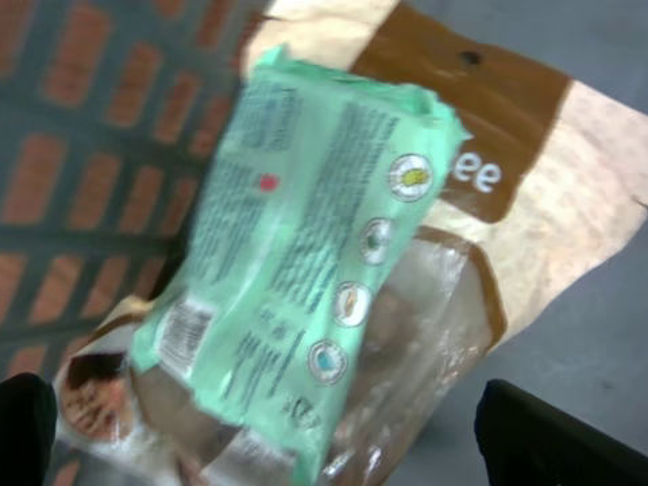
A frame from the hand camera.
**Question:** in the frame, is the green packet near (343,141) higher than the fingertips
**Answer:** yes

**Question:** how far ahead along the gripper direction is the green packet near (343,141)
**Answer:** 2.1in

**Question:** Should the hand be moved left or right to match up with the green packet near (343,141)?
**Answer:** right

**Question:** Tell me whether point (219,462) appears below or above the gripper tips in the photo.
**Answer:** below

